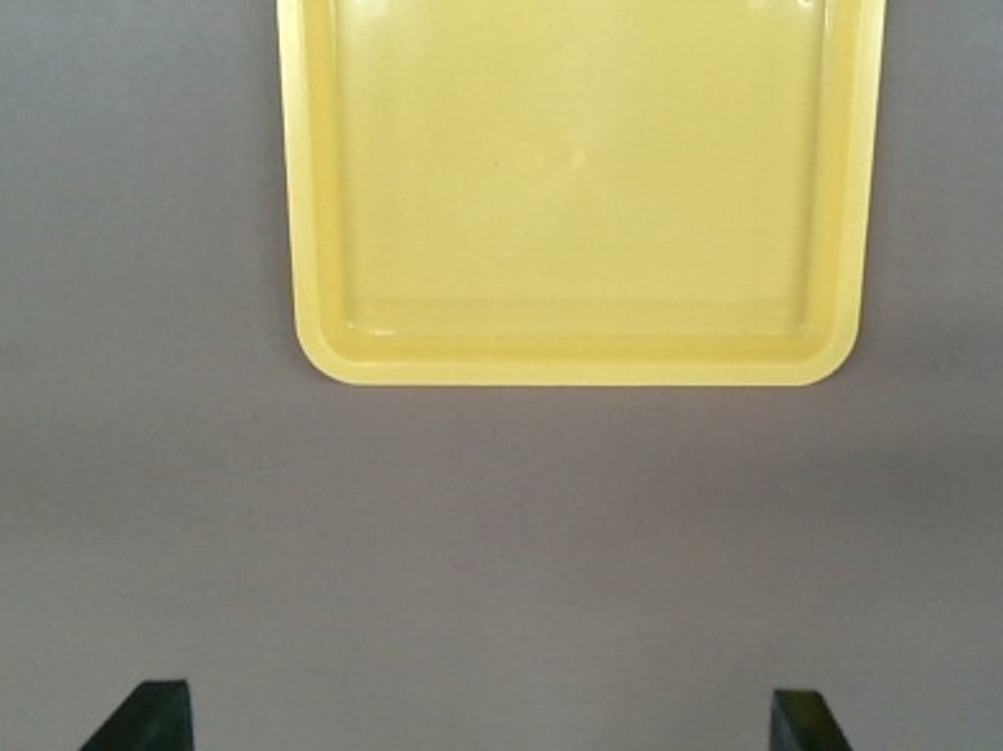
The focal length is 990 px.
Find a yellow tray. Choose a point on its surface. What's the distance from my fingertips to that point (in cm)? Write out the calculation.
Where the fingertips would meet: pixel (490, 706), depth ≈ 16.4 cm
Yellow tray: pixel (580, 135), depth ≈ 58.0 cm
Ahead = object depth - fingertip depth = 58.0 - 16.4 = 41.6 cm
Right of the fingertips ≈ 2.6 cm
Down from the fingertips ≈ -18.6 cm
Distance = sqrt(ahead^2 + right^2 + down^2) = sqrt(41.6^2 + 2.6^2 + (-18.6)^2) = 45.6 cm
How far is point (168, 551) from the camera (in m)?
0.646
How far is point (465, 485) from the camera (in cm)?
63.5
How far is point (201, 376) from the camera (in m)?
0.616
